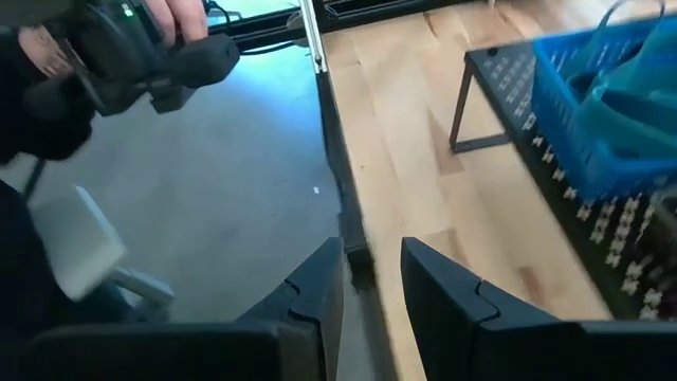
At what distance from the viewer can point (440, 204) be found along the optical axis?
38.9 cm

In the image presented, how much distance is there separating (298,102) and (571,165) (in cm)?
166.2

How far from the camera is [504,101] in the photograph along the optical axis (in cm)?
27.9

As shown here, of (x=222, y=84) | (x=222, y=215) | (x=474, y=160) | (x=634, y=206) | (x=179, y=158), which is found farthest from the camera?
(x=222, y=84)

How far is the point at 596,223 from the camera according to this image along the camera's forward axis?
21.1 centimetres

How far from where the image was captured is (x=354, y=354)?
3.372 ft

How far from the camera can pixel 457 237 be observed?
36.5cm

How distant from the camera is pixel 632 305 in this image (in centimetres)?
18.4

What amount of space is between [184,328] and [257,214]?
56.50 inches

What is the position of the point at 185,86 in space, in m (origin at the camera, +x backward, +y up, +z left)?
(-0.265, 0.081, 0.124)

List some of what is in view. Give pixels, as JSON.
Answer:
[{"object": "blue mesh basket", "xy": [567, 129]}]

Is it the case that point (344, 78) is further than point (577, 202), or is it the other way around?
point (344, 78)

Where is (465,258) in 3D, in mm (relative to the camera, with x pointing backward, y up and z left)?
(-350, -70, -123)

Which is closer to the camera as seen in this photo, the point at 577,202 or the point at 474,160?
the point at 577,202

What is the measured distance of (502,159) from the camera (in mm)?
413

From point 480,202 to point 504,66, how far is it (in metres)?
0.148

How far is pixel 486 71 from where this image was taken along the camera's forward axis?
0.302 meters

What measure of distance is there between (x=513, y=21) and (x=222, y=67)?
51.5 cm
